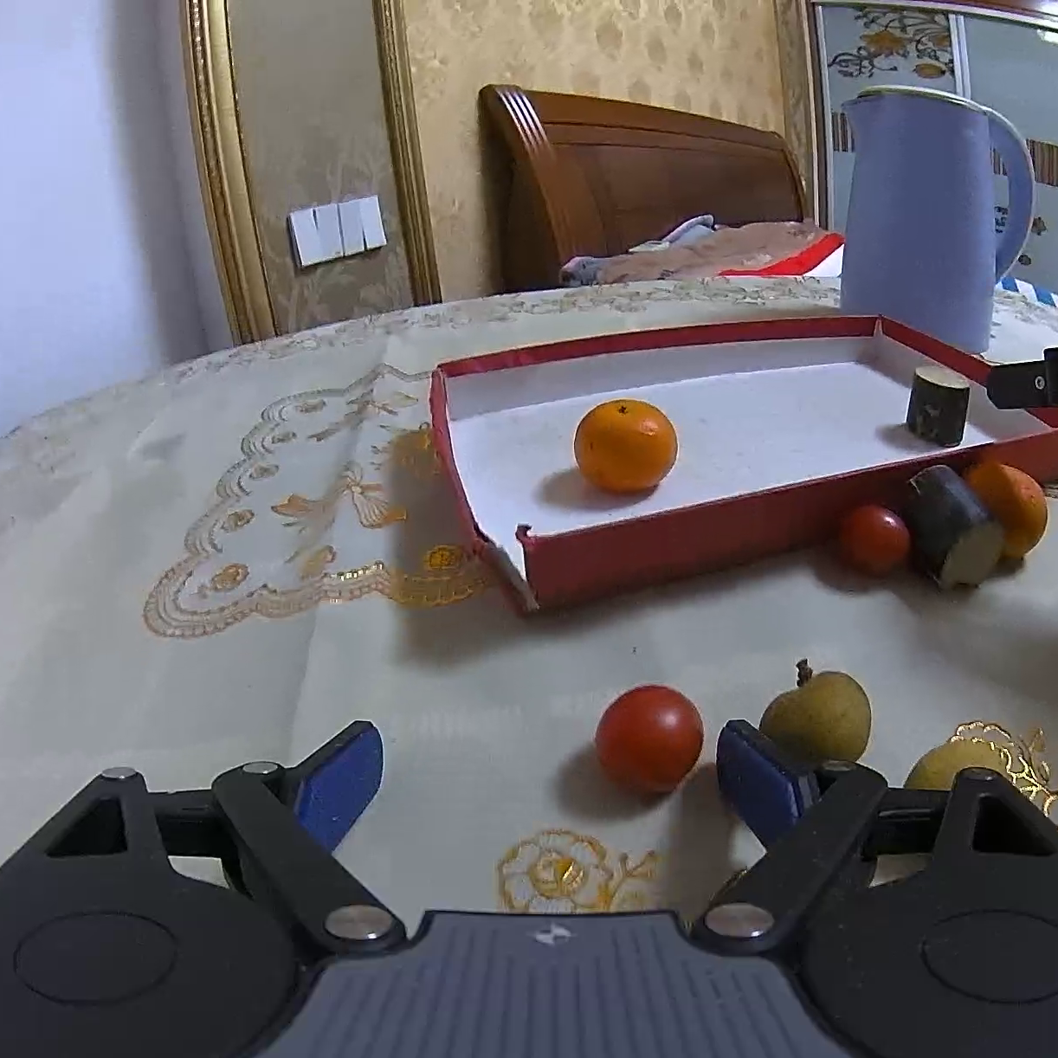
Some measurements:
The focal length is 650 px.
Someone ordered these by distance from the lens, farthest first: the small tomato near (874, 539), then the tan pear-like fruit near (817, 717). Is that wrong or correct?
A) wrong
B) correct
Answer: B
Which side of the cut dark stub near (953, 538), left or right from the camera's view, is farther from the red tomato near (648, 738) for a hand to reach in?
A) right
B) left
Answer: A
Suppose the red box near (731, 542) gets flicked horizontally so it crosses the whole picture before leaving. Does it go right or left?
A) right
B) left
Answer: B
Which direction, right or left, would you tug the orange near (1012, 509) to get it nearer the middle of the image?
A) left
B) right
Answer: A
